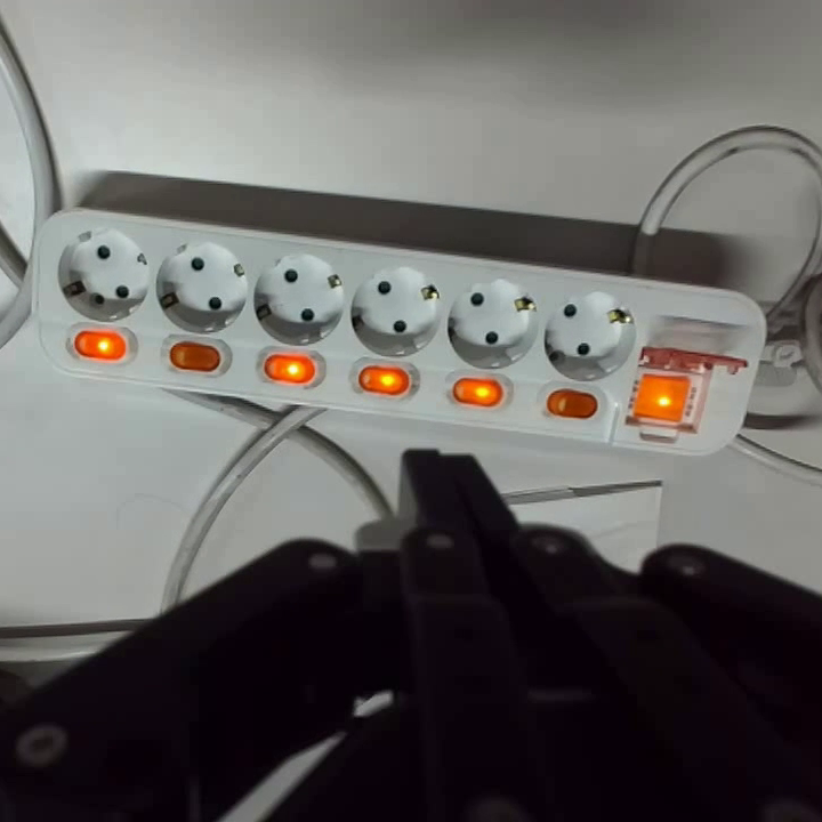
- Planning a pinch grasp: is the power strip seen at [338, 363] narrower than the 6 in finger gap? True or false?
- True
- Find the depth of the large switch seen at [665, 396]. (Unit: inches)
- 14.6 in or so.
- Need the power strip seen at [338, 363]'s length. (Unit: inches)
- I'd guess 12.4 in.
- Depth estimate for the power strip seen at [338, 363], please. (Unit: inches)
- The depth is 14.5 in.
